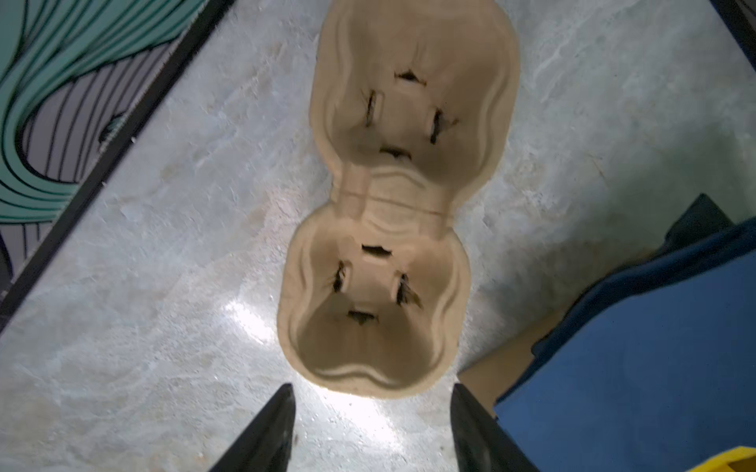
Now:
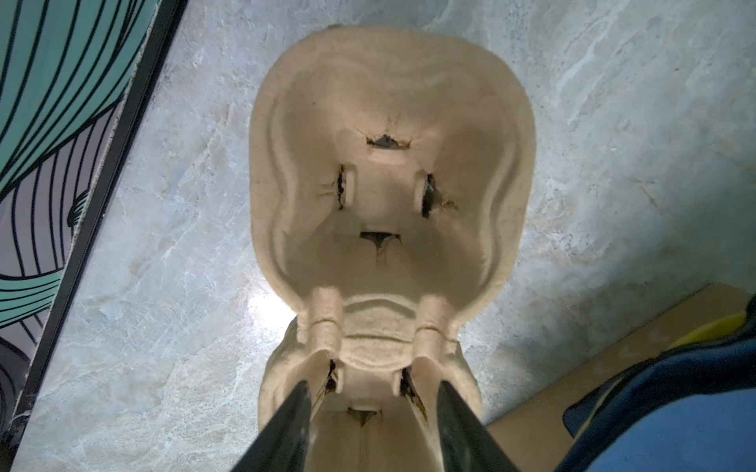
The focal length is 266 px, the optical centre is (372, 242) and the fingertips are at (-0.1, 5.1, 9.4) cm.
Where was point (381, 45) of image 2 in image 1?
out of view
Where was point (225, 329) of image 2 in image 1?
[237, 243]
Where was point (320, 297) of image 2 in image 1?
[351, 172]
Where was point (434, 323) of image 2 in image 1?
[436, 209]
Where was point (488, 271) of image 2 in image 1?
[483, 159]
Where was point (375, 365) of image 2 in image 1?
[390, 230]
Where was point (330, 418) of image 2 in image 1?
[333, 317]
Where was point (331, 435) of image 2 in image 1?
[334, 326]
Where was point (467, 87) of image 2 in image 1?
[476, 24]
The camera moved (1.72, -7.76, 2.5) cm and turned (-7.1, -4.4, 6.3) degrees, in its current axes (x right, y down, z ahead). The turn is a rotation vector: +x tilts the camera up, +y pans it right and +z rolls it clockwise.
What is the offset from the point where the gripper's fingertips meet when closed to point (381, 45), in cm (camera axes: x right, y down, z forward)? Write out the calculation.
Same point in image 1: out of view, so can't triangulate
Depth by eye ≈ 9.0 cm
Right of the camera ≈ 0.3 cm
Down from the camera ≈ -6.3 cm
Offset = (right, down, depth) - fingertips = (0.3, -6.3, 9.0) - (-0.1, 5.1, 9.4) = (0.4, -11.4, -0.4) cm
Is that point where the fingertips would close? no
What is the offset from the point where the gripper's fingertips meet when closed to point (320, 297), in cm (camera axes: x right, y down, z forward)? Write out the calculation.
Same point in image 1: (351, 172)
Lens distortion: small
With the camera's turn undone = (351, 172) rotated by (7.1, 4.4, -6.3) degrees = (361, 138)
Parallax in y = 138 - 297 = -159 px
Pixels from centre = 138 - 242 = -104 px
Depth = (focal length · move down - pixels from centre · move ahead) / parallax = (266 · (-7.76) - (-104) · 2.5) / (-159) = (-2064.16 - (-260)) / (-159) = -1804.16 / (-159) = 11.3 cm
Right of the camera = (x - centre x) · depth / focal length = (320 - 372) · 11.3 / 266 = -2.2 cm
Down from the camera = (y - centre y) · depth / focal length = (297 - 242) · 11.3 / 266 = 2.3 cm
Offset = (right, down, depth) - fingertips = (-2.2, 2.3, 11.3) - (-0.1, 5.1, 9.4) = (-2.1, -2.8, 1.9) cm
Is that point where the fingertips would close? no
